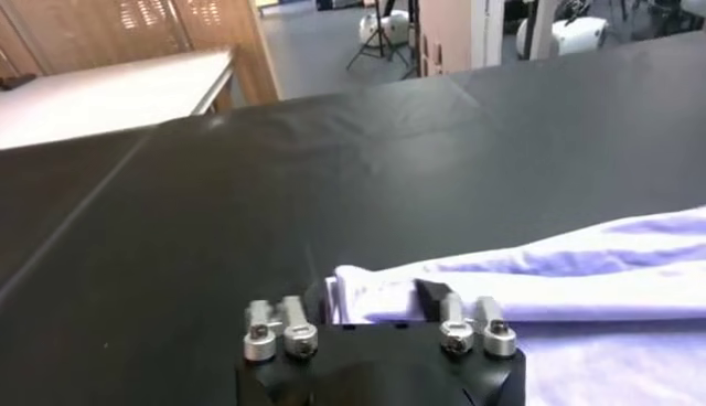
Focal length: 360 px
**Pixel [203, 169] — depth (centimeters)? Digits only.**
48

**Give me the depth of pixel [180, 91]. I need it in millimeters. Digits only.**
789

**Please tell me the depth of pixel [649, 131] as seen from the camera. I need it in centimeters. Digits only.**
40

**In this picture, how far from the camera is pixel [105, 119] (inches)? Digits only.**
28

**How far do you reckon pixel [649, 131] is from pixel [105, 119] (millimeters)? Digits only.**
885

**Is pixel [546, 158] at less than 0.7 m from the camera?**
Yes.

